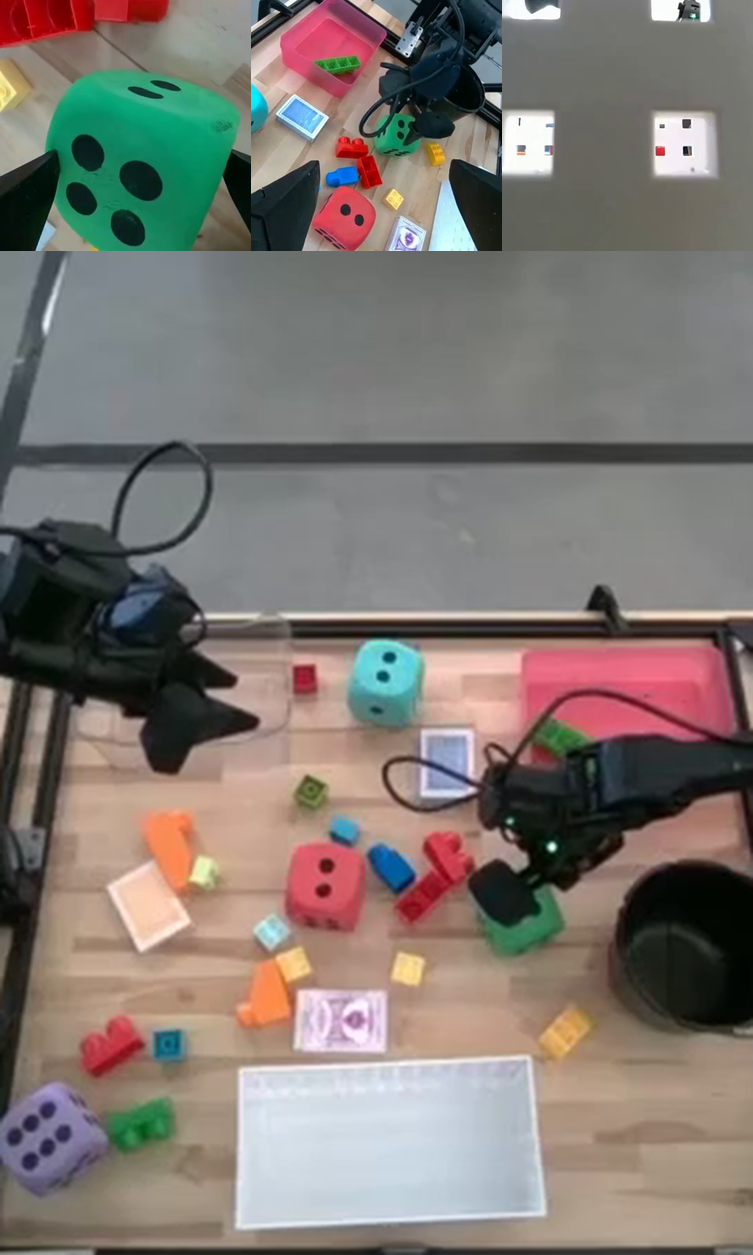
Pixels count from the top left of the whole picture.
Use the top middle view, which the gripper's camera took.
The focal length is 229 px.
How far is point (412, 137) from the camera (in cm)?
44.4
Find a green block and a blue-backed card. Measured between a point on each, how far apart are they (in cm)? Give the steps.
Green block: at (339, 64), depth ≈ 55.6 cm
Blue-backed card: at (302, 116), depth ≈ 47.5 cm
Difference across the image ≈ 14.7 cm
Depth difference = 55.6 - 47.5 = 8.1 cm
Straight-line distance = √(difference across the image² + depth difference²) = √(14.7² + 8.1²) = 16.8 cm
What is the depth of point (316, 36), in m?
0.618
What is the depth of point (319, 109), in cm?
52.1
